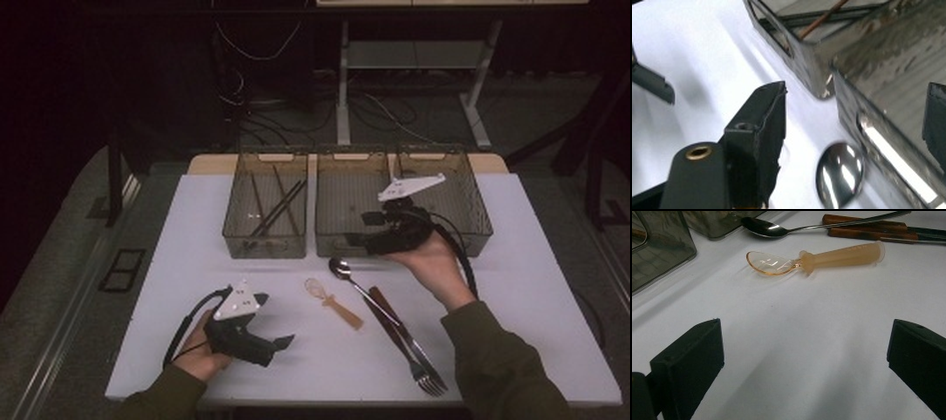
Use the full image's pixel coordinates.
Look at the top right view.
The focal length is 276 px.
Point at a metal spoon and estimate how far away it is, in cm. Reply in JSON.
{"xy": [838, 179], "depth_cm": 20.2}
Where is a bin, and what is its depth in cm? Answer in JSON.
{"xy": [813, 5], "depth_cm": 34.9}
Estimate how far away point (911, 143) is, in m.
0.14
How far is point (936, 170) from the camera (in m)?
0.14
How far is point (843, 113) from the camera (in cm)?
21.6
